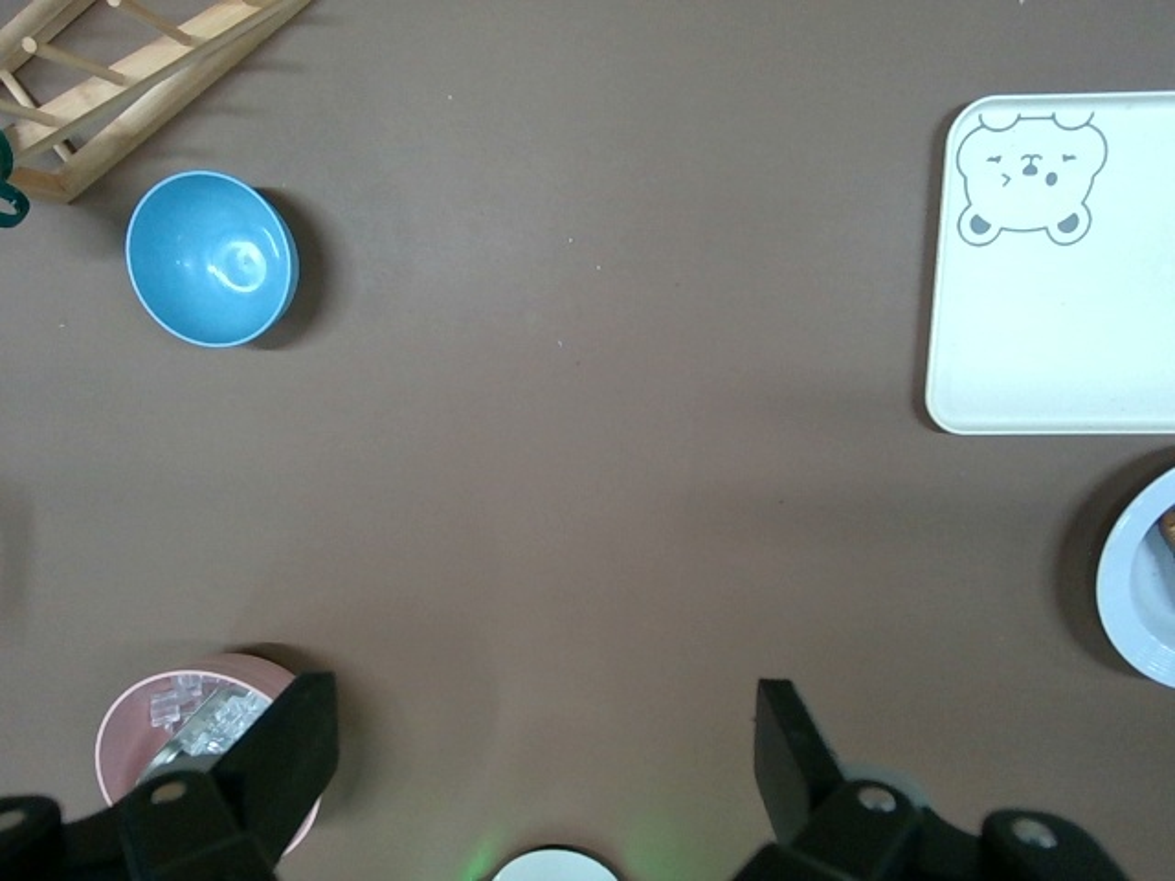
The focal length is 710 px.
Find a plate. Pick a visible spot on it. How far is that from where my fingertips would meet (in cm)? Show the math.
Where the fingertips would meet: at (548, 717), depth ~ 16.4 cm
Plate: at (1054, 274), depth ~ 57.6 cm
Ahead = object depth - fingertip depth = 57.6 - 16.4 = 41.2 cm
Right of the fingertips ~ 38.7 cm
Down from the fingertips ~ -20.5 cm
Total distance = sqrt(ahead**2 + right**2 + down**2) = sqrt(41.2**2 + 38.7**2 + (-20.5)**2) = 60.1 cm
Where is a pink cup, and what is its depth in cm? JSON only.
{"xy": [129, 742], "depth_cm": 63.2}
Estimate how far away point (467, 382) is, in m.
0.62
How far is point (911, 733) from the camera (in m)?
0.67
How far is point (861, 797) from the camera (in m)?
0.11
